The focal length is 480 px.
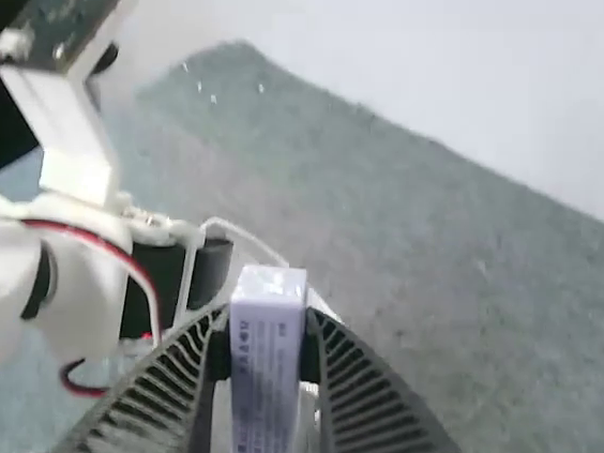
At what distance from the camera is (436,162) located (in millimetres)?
639

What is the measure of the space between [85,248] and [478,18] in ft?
1.505

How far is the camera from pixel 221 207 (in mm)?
603

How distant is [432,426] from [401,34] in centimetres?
56.5

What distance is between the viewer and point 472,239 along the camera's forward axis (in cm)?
55.2

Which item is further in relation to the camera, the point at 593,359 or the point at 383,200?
the point at 383,200

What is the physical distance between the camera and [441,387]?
1.431 feet

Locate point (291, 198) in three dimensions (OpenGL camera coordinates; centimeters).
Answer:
(-1.3, 3.5, -60.8)

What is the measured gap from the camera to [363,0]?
1.909ft

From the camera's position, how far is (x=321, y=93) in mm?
750

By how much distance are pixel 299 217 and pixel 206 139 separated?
22.8 centimetres

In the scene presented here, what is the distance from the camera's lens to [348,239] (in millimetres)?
563

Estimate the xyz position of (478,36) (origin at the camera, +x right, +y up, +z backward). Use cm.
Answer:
(18.6, 20.0, -51.8)

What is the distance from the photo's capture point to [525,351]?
1.508 ft

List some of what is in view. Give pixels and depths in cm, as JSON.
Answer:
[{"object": "pale plain wall", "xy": [461, 76], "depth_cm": 56.8}]

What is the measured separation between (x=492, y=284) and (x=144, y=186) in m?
0.450

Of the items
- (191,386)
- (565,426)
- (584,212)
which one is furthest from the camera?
(584,212)
